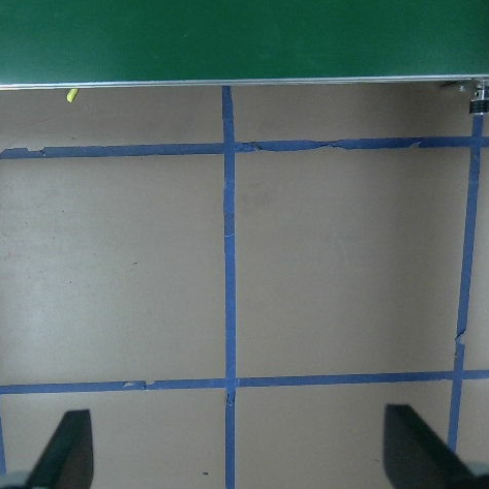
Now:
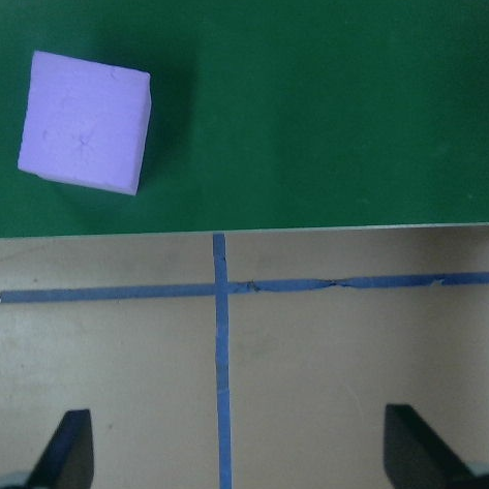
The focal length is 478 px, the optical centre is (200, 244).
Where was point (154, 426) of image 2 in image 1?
[172, 264]
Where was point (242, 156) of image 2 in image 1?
[246, 13]
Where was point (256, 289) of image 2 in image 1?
[259, 149]
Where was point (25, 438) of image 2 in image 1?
[66, 272]
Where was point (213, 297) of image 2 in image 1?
[222, 155]
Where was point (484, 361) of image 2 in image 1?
[454, 215]
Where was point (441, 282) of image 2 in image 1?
[419, 145]
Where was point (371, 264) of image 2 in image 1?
[358, 127]
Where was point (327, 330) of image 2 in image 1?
[318, 185]
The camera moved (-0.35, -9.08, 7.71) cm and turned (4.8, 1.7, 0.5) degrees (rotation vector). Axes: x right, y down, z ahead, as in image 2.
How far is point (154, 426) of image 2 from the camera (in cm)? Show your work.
Same point in image 1: (172, 264)
Lens distortion: small
Corrected for the turn = (172, 264) rotated by (-4.8, -1.7, -0.5) degrees = (158, 305)
Disparity in y = 305 − 426 = -121 px
Pixels from centre = 305 − 244 = 61 px
Depth = (focal length × move down − pixels from centre × move ahead) ÷ disparity = (478 × (-9.08) − 61 × 7.71) ÷ (-121) = (-4340.24 − 470.31) ÷ (-121) = -4810.55 ÷ (-121) = 39.8 cm
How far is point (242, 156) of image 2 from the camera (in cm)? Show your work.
Same point in image 1: (246, 13)
Lens distortion: small
Corrected for the turn = (246, 13) rotated by (-4.8, -1.7, -0.5) degrees = (229, 61)
Disparity in y = 61 − 156 = -95 px
Pixels from centre = 61 − 244 = -183 px
Depth = (focal length × move down − pixels from centre × move ahead) ÷ disparity = (478 × (-9.08) − (-183) × 7.71) ÷ (-95) = (-4340.24 − (-1410.93)) ÷ (-95) = -2929.31 ÷ (-95) = 30.8 cm
